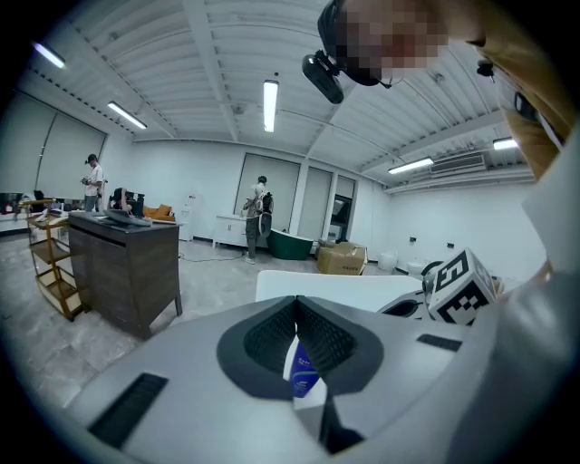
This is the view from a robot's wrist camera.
What distance separates point x=328, y=140 from the camera? (Unit: meters)
Answer: Approx. 2.71 m
Tell me how far into the scene point x=352, y=263 sits, measured from the camera. (Unit: meters)
Answer: Approx. 2.44 m
Between point x=170, y=184 and point x=214, y=116, what's closest to the camera?
Answer: Point x=214, y=116
Distance, point x=246, y=153 to point x=175, y=200? (Unit: meters)
Answer: Approx. 2.31 m
I'd like the distance from the camera to point x=240, y=213. (Unit: meters)
Answer: Approx. 3.43 m
Estimate the real-world distance between point x=214, y=116 and point x=328, y=140. (Unit: meters)
Answer: Approx. 2.58 m
Tell me how far into the scene point x=246, y=153 sits, measured from the camera. (Unit: meters)
Answer: Approx. 3.30 m
